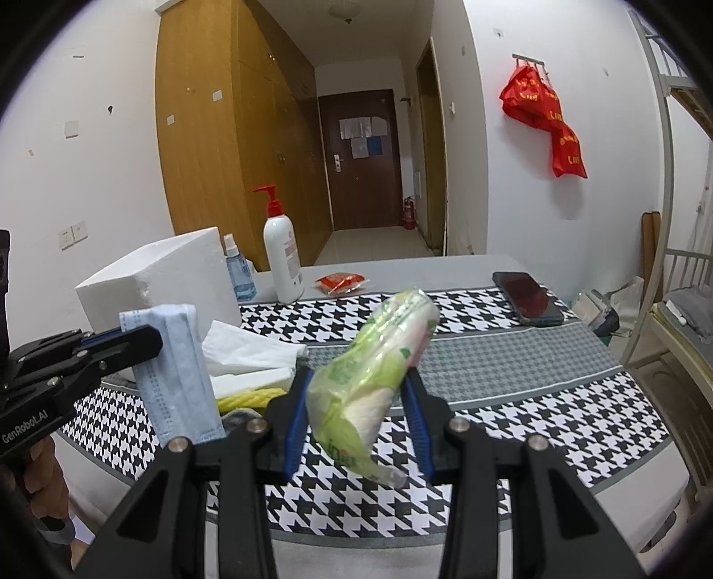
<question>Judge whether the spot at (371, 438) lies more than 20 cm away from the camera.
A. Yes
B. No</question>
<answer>B</answer>
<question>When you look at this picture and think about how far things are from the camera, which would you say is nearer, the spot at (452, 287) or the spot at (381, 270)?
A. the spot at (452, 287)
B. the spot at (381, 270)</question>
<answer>A</answer>
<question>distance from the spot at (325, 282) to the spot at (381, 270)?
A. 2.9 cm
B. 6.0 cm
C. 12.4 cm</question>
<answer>C</answer>
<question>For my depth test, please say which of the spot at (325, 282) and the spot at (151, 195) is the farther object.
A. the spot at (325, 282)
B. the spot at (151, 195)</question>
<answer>B</answer>
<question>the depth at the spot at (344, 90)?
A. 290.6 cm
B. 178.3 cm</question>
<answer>A</answer>
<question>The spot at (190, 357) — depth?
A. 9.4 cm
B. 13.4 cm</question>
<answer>B</answer>
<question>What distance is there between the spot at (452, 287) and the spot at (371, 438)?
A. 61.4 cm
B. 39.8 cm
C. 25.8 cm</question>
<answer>B</answer>
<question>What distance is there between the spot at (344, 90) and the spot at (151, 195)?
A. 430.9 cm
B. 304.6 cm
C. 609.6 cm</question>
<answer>B</answer>
